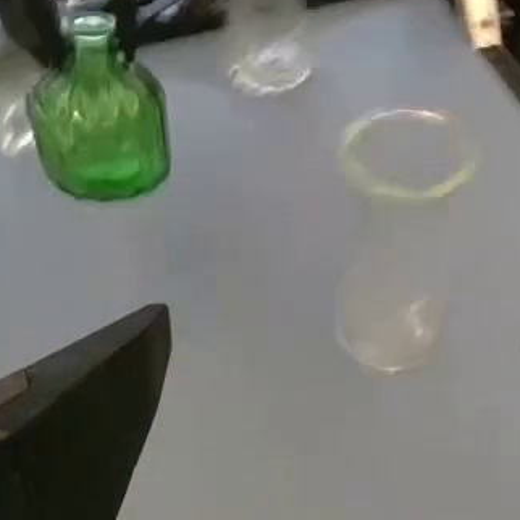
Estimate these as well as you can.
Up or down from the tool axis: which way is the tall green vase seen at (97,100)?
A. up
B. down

A

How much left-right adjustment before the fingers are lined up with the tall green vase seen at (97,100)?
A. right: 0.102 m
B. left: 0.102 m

B

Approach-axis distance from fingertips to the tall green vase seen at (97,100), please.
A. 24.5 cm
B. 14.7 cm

B

